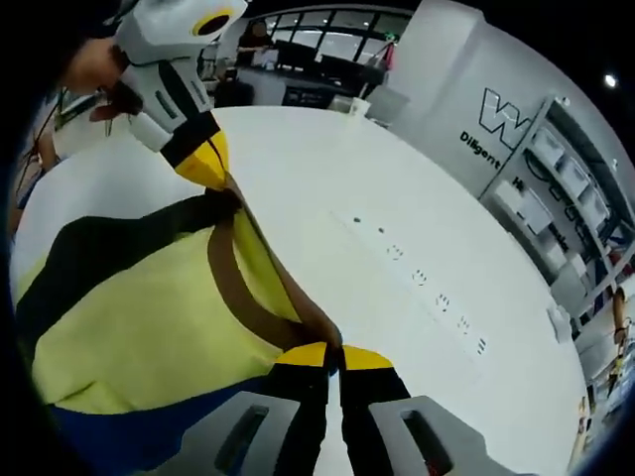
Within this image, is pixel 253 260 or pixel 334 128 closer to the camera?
pixel 253 260

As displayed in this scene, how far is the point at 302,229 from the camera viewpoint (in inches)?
8.42

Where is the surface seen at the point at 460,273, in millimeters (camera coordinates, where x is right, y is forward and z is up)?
(195, 266, -37)

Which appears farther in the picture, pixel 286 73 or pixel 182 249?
pixel 286 73

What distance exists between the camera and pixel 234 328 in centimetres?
12.5

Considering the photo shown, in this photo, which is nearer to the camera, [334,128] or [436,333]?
[436,333]

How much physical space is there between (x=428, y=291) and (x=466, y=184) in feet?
7.462

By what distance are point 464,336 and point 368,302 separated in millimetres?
133

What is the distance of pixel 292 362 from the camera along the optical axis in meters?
0.082

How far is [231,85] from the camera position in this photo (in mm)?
1792

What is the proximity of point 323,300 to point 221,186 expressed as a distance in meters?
0.123

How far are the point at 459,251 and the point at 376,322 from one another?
0.754 ft

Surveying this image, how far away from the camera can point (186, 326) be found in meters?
0.111

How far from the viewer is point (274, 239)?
0.193 metres

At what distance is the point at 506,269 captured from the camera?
352 millimetres

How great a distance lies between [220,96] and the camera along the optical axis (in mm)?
1945

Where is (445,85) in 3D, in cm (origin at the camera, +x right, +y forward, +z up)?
(120.7, 142.2, 167.6)
